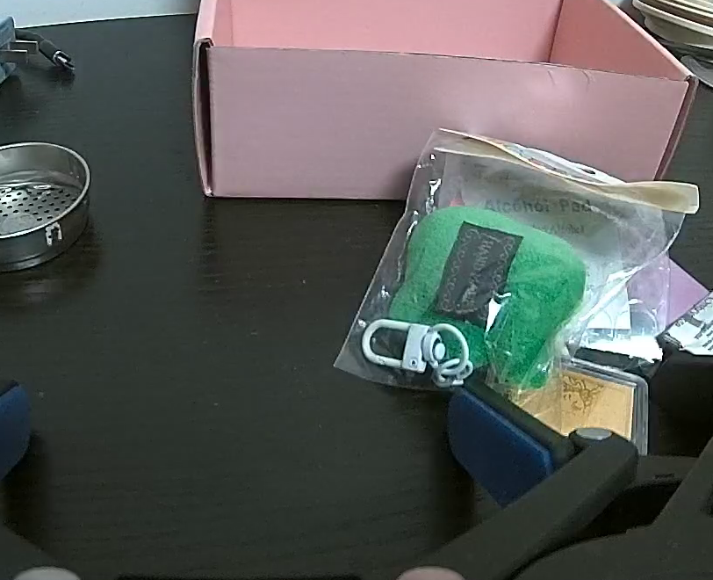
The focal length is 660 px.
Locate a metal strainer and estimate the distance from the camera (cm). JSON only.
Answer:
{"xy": [9, 206], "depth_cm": 19.5}

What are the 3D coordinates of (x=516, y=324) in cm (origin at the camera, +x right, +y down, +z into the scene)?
(3.9, 0.9, 15.6)

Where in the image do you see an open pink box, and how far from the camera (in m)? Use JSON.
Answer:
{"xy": [439, 104], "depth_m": 0.205}

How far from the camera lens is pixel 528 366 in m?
0.158

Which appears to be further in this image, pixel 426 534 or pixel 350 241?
pixel 350 241

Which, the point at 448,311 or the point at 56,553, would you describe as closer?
the point at 56,553

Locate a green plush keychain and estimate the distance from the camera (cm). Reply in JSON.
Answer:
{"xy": [486, 285], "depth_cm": 15.9}

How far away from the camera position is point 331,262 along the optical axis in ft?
0.672

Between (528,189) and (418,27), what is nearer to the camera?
(528,189)

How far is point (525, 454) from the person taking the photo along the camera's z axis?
0.111 meters

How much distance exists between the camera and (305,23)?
292 mm

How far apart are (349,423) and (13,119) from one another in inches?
7.90

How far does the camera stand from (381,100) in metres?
0.202

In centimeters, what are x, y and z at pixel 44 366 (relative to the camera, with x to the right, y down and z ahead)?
(-8.2, 2.1, 15.9)

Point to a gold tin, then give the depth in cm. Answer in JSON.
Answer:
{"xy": [594, 409], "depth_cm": 16.7}

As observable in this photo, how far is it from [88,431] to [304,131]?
0.377 feet

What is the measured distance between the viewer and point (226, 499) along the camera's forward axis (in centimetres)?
14.0

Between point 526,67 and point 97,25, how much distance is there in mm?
261

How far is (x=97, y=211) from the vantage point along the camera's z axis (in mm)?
209

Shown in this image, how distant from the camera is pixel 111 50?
0.311 meters

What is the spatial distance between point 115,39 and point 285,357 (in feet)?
0.793
